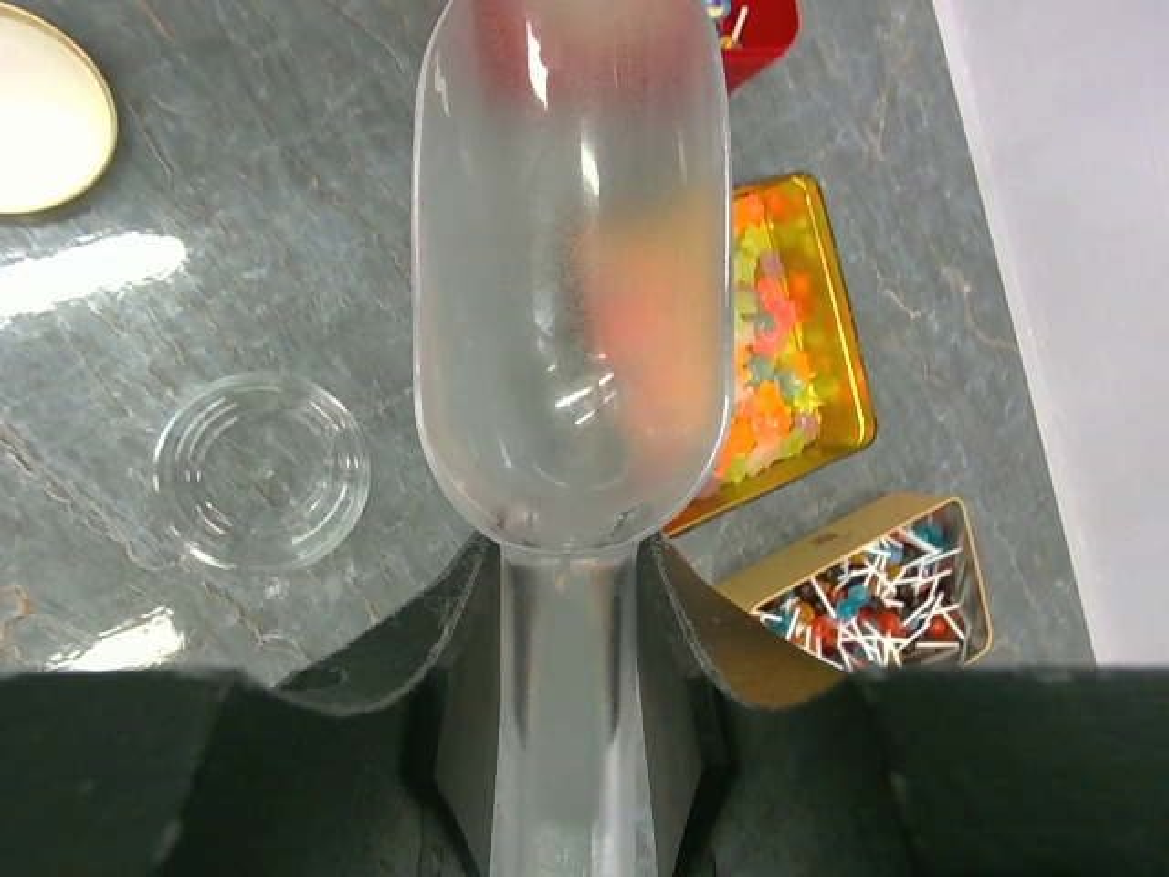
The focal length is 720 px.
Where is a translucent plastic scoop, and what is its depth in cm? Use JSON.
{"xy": [574, 165], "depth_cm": 12.1}
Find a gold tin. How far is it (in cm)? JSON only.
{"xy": [800, 236], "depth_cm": 44.1}
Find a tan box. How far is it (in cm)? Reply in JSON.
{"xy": [830, 547], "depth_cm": 44.6}
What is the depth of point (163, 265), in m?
0.319
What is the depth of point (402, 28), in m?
0.364
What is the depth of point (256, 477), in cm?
33.5
